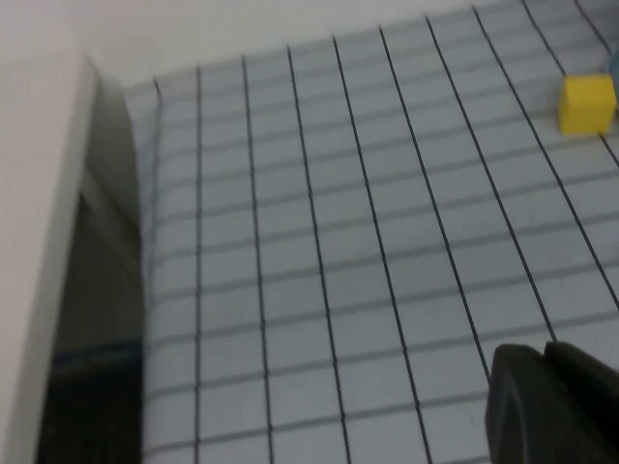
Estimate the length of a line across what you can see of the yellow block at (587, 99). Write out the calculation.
Physical span ~ 5.1 cm
Endpoints: (587, 74), (587, 134)
Span in pixels = 134 - 74 = 60 px
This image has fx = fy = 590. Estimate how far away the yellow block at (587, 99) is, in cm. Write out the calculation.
Depth = focal length * physical span / span in pixels = 590 * 5.1 / 60 = 50.1 cm
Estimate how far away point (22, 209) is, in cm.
48.7
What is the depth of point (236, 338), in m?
0.438
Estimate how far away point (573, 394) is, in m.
0.094
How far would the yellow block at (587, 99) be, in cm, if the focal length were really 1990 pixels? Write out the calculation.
Depth = focal length * physical span / span in pixels = 1990 * 5.1 / 60 = 169.2 cm
